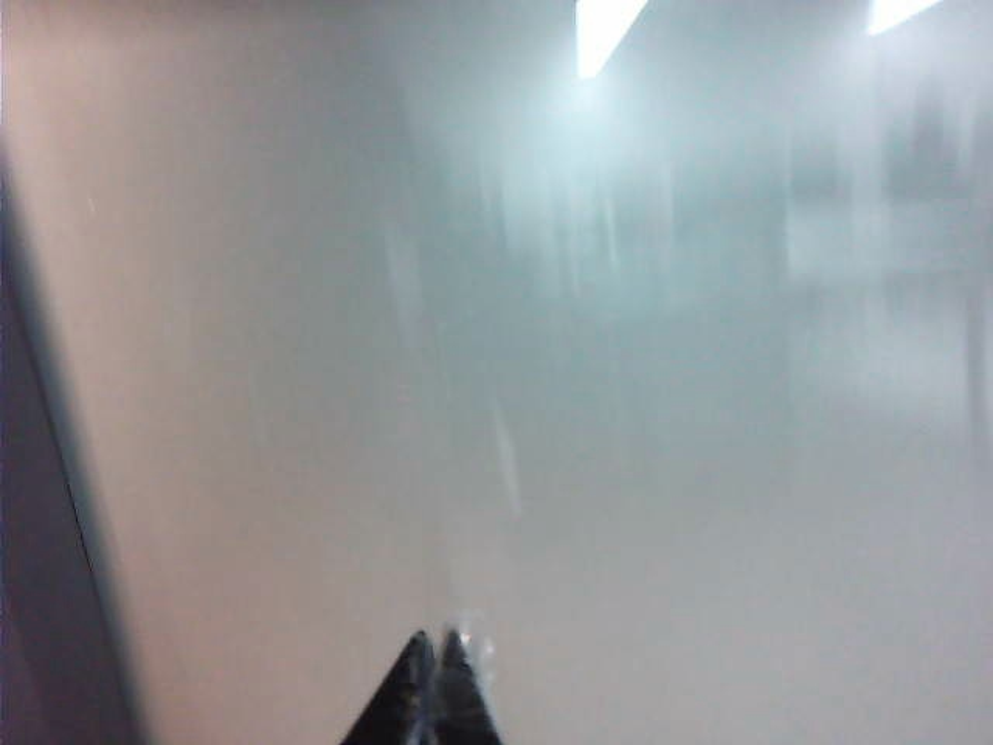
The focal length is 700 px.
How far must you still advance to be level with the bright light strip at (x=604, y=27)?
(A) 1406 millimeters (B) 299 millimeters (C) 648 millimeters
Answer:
(B) 299 millimeters
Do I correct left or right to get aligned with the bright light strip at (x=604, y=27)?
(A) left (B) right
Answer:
(B) right
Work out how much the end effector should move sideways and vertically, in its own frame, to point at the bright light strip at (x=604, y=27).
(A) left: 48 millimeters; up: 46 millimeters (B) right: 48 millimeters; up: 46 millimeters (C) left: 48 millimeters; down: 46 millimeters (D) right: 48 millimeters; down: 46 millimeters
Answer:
(B) right: 48 millimeters; up: 46 millimeters
